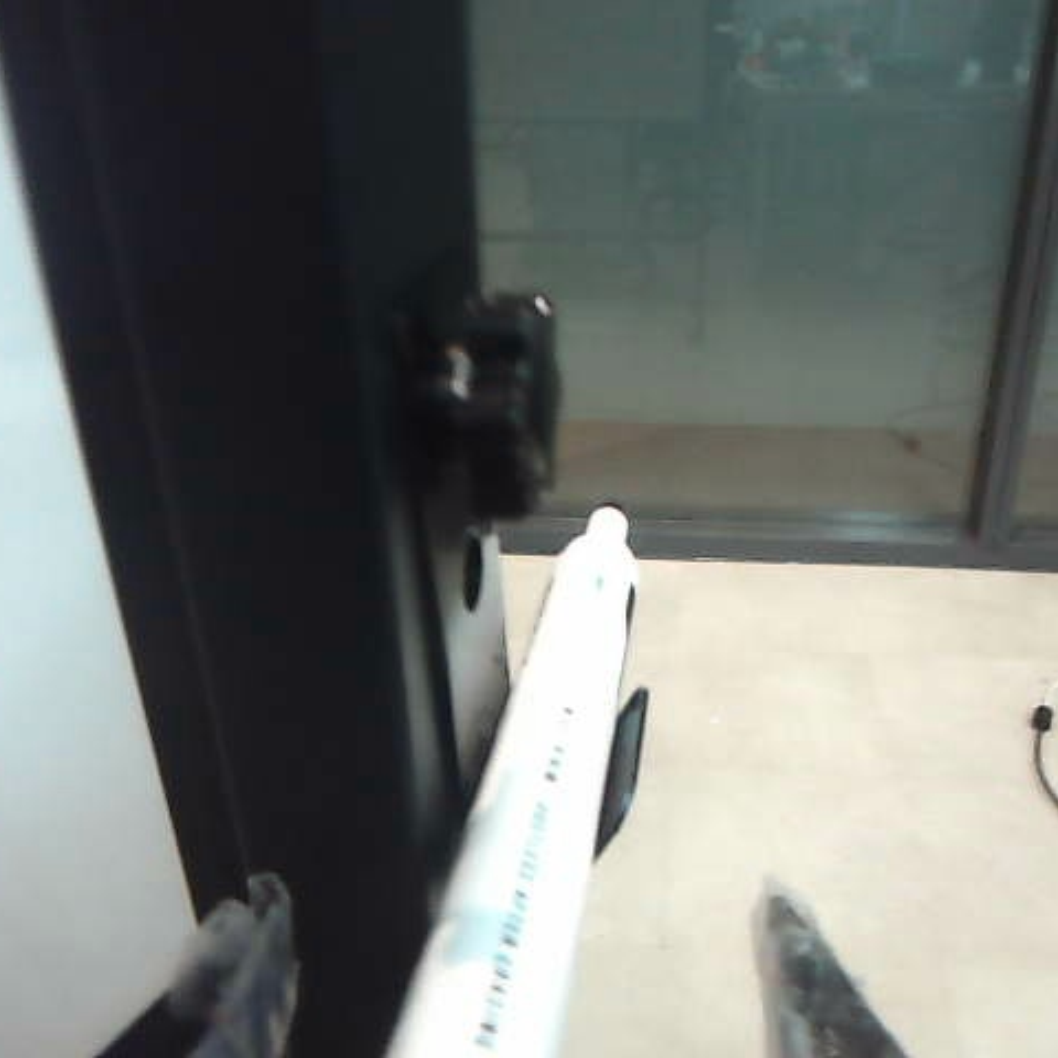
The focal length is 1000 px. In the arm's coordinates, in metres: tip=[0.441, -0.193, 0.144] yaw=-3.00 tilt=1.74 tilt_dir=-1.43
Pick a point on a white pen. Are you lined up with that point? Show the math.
White pen: pixel (556, 783)
Where the gripper would land if it went straight down: (523, 949)
Gap right in the image ≈ 0.002 m
Gap up in the image ≈ 0.022 m
Image right, in the arm's axes = (cos(yaw), sin(yaw)) = (cos(-3.00), sin(-3.00)) = (-0.990, -0.141)
Image up, in the arm's axes = (-sin(yaw), cos(yaw)) = (0.141, -0.990)
Move = gap right * image right + gap up * image up = 0.002 * (-0.990, -0.141) + 0.022 * (0.141, -0.990) = (0.001, -0.022) m
Goal = tip + move = (0.441, -0.193) + (0.001, -0.022) = (0.442, -0.215) m
Length of the move = sqrt(0.001^2 + (-0.022)^2) = 0.022 m
Lined up (within 0.02 m)? 0.022 >= 0.02, so no
